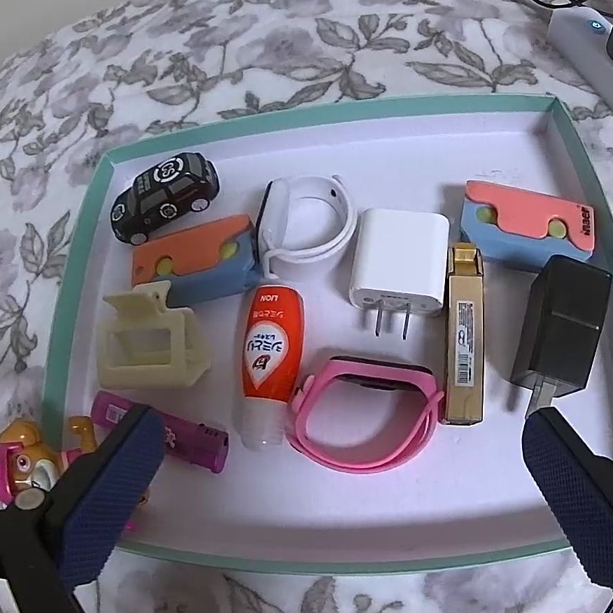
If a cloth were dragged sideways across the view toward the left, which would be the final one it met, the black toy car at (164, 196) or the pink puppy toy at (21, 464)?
the pink puppy toy
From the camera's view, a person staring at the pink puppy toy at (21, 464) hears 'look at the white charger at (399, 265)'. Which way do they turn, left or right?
right
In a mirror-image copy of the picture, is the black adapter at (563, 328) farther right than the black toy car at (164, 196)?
no
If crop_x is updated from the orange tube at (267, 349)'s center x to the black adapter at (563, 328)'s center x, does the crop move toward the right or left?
right
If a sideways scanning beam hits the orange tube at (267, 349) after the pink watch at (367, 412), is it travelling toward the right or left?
left
